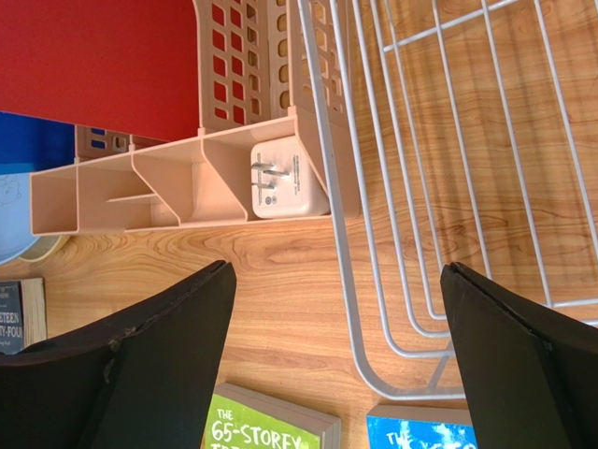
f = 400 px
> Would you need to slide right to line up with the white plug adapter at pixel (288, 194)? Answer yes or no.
No
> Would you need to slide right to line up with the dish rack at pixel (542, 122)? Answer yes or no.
Yes
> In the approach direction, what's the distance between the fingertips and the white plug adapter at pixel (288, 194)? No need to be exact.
About 12 centimeters
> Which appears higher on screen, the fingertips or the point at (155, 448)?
The fingertips
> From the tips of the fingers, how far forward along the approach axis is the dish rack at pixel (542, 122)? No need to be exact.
About 14 centimeters
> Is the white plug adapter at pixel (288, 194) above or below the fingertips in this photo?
Above
